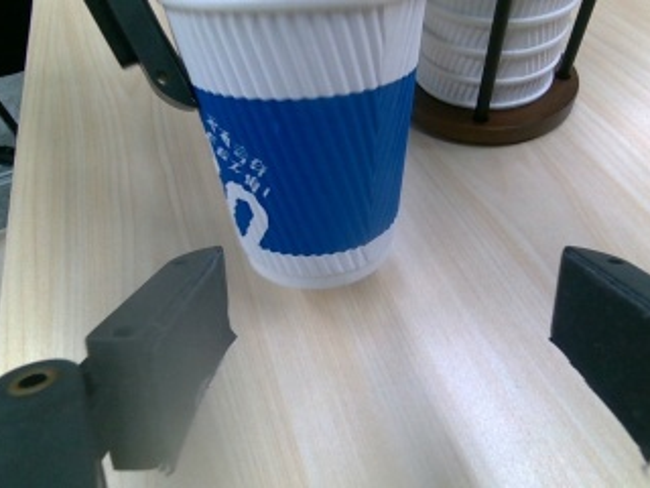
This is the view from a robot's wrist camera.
[INFO] which farther the cup at 303,153 vs the spot at 600,186: The spot at 600,186.
[INFO] the spot at 545,279 observed depth: 182mm.
[INFO] the spot at 112,247 depth: 217mm.
[INFO] the spot at 553,289 distance from lens: 179mm.
[INFO] the spot at 539,25 behind the spot at 328,194 (depth): 61mm.
[INFO] distance from camera to the spot at 429,283: 187mm.
